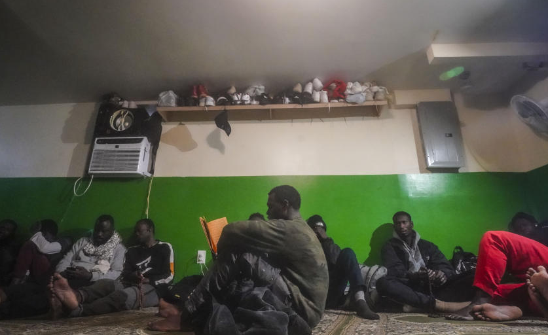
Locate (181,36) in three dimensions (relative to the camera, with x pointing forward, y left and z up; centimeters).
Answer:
(301, 103, 144)

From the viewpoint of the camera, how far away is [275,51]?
322 cm

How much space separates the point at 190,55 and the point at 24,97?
290cm

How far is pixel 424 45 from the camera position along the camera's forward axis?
10.3 ft

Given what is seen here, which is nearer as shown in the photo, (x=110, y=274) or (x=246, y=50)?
(x=110, y=274)

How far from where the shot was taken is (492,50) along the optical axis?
311cm

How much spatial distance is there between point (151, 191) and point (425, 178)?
357 cm

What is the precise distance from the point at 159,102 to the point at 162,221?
1.63 m

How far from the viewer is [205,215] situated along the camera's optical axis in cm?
347

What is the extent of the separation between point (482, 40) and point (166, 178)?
13.6ft

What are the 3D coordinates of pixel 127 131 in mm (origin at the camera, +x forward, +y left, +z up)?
(3785, 2031, 495)

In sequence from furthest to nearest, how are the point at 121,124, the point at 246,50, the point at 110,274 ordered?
1. the point at 121,124
2. the point at 246,50
3. the point at 110,274

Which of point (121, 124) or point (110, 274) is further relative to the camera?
point (121, 124)

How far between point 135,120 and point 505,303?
4366mm

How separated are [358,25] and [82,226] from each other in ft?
13.4

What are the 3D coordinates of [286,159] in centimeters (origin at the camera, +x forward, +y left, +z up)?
(372, -17, 10)

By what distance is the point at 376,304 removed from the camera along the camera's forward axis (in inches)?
97.1

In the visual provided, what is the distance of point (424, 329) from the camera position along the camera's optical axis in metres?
1.59

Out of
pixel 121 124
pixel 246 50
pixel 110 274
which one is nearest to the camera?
pixel 110 274

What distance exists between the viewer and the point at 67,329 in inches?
62.9

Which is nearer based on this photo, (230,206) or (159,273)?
(159,273)

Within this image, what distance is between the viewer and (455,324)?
66.3 inches

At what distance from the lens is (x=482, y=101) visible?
3905mm
